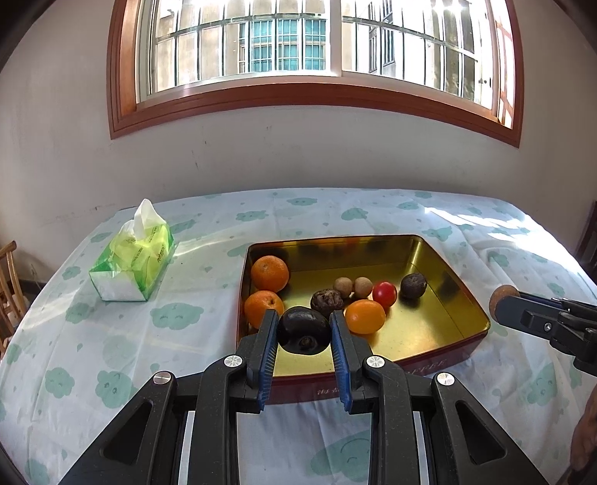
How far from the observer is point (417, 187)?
0.705 meters

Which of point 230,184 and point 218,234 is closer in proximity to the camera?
point 218,234

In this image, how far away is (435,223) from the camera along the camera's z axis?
435 millimetres

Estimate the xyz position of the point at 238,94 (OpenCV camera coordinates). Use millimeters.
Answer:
(-169, -415, 554)

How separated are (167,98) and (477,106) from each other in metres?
1.140

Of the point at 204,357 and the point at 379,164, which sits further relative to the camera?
the point at 379,164

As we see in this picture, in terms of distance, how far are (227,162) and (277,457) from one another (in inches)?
27.63

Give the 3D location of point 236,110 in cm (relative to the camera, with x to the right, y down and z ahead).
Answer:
(-17.8, -37.9, 58.5)

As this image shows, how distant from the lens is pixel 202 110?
0.571 m

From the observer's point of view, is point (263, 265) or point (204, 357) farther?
point (263, 265)

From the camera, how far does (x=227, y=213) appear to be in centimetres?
48.2

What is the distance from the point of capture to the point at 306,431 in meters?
0.143

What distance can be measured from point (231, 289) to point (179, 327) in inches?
3.28

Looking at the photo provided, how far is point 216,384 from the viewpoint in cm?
6.4

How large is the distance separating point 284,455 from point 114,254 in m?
0.302

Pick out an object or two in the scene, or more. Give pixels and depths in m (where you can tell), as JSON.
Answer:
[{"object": "red tin tray", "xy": [436, 295], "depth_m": 0.264}, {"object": "barred window", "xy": [310, 48]}, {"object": "green tissue pack", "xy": [133, 260], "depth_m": 0.256}, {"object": "red tomato", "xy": [384, 294], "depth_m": 0.246}, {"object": "smooth dark purple fruit", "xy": [304, 330], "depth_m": 0.108}, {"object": "cloud-print tablecloth", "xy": [110, 340], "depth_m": 0.201}]

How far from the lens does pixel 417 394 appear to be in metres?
0.060

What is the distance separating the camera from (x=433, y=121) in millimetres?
592
